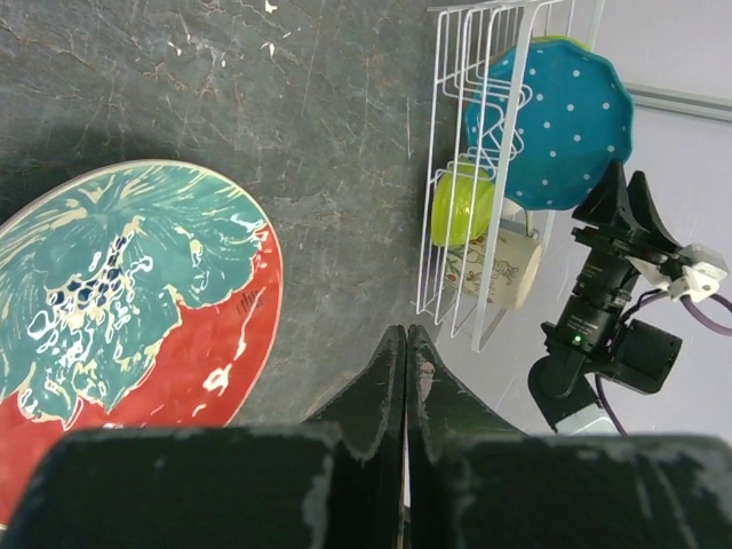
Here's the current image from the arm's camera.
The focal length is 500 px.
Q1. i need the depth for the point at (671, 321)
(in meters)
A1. 0.734 m

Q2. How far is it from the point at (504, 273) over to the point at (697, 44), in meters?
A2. 0.492 m

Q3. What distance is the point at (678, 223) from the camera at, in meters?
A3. 0.763 m

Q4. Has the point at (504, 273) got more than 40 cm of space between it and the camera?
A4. yes

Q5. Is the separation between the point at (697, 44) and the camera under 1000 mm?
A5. yes

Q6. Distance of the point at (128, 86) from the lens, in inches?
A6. 10.4 in

